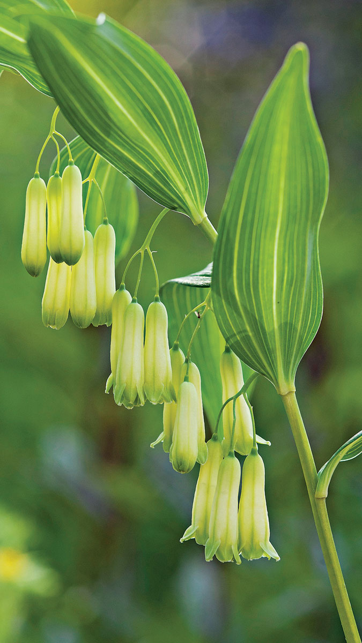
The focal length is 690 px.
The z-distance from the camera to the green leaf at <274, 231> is 13.8 centimeters.
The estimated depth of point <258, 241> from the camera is 14.0 centimeters.
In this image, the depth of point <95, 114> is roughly 13.8 centimeters.
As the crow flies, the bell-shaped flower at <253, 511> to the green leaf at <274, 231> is 6.5 centimeters.
